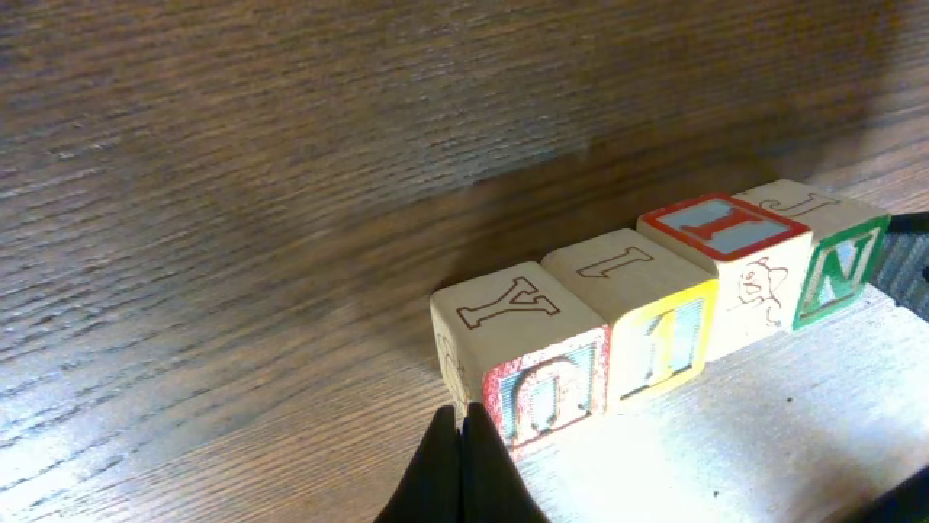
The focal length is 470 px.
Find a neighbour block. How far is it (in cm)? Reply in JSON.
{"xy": [846, 223], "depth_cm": 12.0}
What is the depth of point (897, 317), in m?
0.225
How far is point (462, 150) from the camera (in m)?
0.101
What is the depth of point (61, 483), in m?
0.098
